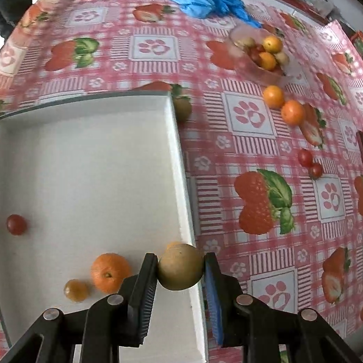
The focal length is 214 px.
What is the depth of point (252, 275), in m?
0.235
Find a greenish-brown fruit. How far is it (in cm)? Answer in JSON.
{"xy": [181, 266], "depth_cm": 10.9}
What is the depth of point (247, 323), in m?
0.070
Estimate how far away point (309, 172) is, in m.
0.268
